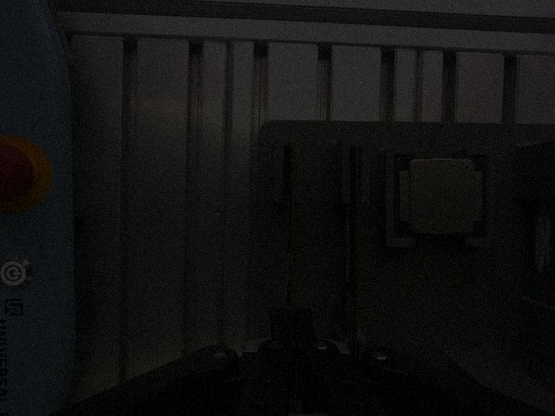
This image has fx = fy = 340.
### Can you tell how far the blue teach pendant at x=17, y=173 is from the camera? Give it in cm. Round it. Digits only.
15

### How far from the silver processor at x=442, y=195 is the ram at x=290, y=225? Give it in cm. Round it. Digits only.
9

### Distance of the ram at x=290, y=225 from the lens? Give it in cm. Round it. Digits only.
20

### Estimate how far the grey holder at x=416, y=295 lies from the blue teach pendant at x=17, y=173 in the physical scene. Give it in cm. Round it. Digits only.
22

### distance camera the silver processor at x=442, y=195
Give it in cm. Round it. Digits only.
19

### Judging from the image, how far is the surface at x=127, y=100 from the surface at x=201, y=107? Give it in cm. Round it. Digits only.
5

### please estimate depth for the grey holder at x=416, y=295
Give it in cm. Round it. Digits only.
21

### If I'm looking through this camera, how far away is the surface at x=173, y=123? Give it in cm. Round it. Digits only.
21

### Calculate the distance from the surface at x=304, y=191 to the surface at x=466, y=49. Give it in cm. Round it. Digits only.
14

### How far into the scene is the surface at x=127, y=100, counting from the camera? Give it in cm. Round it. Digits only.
21

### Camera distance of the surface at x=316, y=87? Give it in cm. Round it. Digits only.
21

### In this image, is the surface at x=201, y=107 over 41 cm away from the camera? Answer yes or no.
no

